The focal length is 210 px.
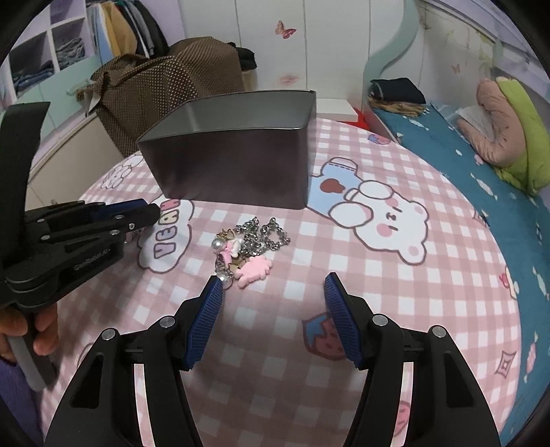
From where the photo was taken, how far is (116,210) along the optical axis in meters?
0.15

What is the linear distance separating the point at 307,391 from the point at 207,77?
2.921 feet

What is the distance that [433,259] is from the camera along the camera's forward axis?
124 mm

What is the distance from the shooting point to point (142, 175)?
0.780ft

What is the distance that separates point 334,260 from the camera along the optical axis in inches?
5.38

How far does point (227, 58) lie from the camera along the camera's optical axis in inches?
27.66

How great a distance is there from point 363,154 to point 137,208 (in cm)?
23.2

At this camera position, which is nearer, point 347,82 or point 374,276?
point 374,276

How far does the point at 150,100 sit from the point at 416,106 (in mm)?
1360

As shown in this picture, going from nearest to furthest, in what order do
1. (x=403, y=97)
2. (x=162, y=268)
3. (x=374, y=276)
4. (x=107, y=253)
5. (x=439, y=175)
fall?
(x=107, y=253), (x=374, y=276), (x=162, y=268), (x=439, y=175), (x=403, y=97)

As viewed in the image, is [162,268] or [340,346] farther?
[162,268]

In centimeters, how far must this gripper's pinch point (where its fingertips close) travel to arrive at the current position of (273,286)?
0.1

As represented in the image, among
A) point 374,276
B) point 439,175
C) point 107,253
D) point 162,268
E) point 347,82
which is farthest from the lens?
point 347,82

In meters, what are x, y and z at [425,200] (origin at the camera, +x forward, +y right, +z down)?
(0.160, 0.144, -0.026)

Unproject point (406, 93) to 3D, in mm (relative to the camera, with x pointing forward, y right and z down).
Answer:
(851, 779, -779)

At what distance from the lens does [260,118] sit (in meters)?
0.14

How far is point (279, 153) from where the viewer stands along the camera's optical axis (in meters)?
0.13

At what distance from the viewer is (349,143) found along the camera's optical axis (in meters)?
0.23

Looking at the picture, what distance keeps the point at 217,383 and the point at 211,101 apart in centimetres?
24.0

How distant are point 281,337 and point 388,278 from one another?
7.8 cm

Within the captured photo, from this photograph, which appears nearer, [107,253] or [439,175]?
[107,253]

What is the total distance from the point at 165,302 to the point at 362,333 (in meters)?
0.12

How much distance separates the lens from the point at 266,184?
0.509 ft

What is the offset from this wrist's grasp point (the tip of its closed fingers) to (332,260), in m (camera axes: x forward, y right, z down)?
(0.008, 0.040, -0.015)

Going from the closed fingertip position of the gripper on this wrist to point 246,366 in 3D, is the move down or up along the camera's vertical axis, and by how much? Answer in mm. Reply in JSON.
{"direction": "down", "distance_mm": 40}

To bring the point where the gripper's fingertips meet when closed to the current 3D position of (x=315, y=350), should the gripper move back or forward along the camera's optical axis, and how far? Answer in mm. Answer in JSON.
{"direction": "back", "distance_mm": 27}

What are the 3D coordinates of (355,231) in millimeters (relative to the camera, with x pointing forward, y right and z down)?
(149, 62, 2)
